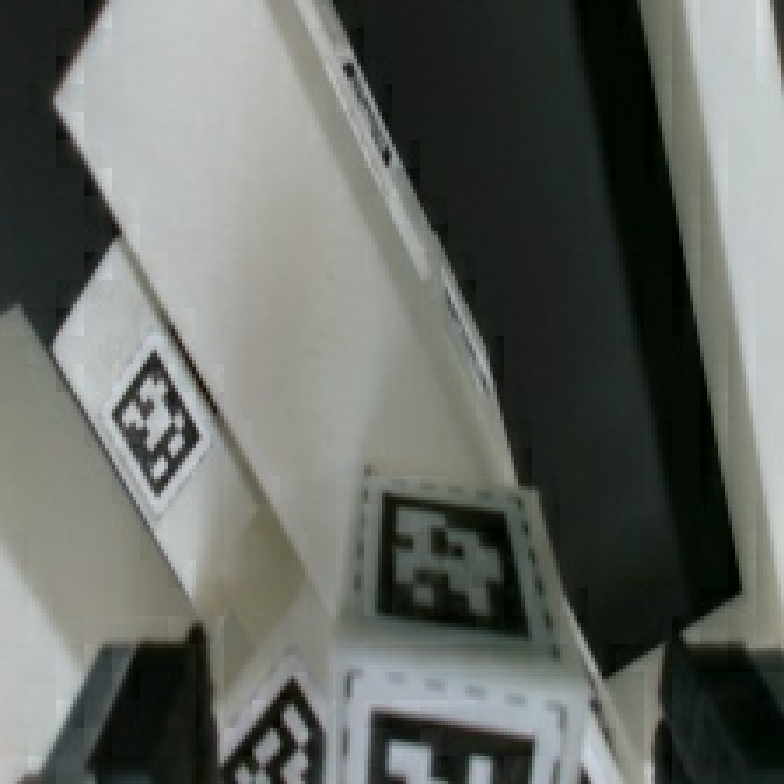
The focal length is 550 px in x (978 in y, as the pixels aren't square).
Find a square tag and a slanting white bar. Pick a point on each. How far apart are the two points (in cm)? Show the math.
Square tag: at (155, 421), depth ≈ 17.2 cm
Slanting white bar: at (78, 568), depth ≈ 10.9 cm
Offset in the image plane ≈ 1.9 cm
Depth offset = 17.2 - 10.9 = 6.3 cm
Straight-line distance = √(offset in the image plane² + depth offset²) = √(1.9² + 6.3²) = 6.6 cm
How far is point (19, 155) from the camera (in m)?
0.185
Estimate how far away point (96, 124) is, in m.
0.086
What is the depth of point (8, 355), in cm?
11.9
